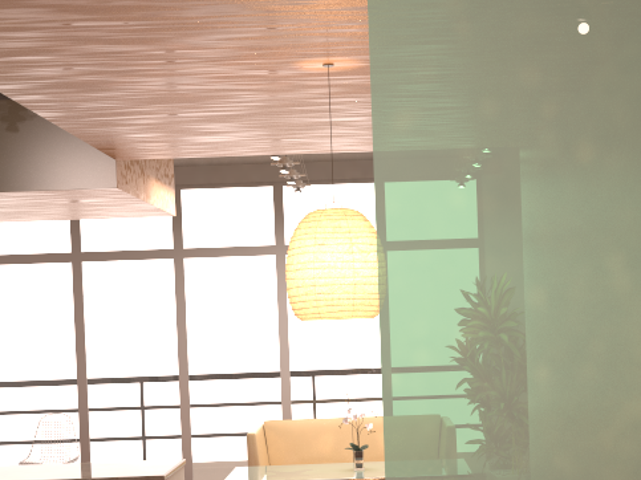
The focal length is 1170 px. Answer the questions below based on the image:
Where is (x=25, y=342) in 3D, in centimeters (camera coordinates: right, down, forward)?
(-295, 104, 1190)

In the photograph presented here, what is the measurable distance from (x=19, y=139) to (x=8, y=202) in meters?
0.74

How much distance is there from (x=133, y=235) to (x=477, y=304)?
10.1 meters

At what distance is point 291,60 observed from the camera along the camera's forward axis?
15.5ft

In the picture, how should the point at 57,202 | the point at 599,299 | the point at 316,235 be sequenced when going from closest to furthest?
the point at 599,299, the point at 316,235, the point at 57,202

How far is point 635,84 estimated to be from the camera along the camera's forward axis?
207 cm

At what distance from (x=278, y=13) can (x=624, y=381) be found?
2315 mm

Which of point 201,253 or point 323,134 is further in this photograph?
point 201,253

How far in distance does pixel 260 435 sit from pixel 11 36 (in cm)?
643

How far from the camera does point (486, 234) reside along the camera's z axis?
206cm

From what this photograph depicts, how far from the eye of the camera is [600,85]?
2070 mm

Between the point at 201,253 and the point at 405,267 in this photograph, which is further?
the point at 201,253

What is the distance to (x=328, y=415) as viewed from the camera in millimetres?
11711

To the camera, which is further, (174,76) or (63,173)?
(63,173)

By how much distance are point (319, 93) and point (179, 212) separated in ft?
21.7

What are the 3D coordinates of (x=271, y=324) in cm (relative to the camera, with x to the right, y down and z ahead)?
(-49, 85, 1180)

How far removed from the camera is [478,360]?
2.05 m

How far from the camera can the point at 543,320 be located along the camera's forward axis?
2.05 metres

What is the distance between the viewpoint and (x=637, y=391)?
6.67 feet

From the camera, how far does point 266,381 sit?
11760mm

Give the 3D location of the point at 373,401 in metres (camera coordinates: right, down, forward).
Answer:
(0.53, 1.62, 11.70)

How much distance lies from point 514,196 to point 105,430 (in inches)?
404

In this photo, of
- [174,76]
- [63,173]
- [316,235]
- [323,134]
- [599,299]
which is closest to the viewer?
[599,299]
